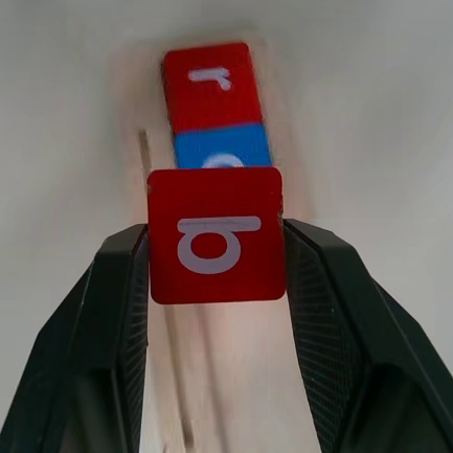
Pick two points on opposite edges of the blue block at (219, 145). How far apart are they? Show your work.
Real size ≈ 3.4 cm
Opposite edges: (175, 147), (267, 144)
Size in pixels = √((267 − 175)² + (147 − 144)²) = 92 px
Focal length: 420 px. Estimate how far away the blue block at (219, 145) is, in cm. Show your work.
Depth = focal length × real size / size in pixels = 420 × 3.4 / 92 = 15.5 cm
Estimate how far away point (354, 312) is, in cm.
6.3
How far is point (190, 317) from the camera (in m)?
0.154
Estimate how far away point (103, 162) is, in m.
0.166
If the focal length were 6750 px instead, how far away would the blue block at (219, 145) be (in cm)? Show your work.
Depth = focal length × real size / size in pixels = 6750 × 3.4 / 92 = 249.5 cm
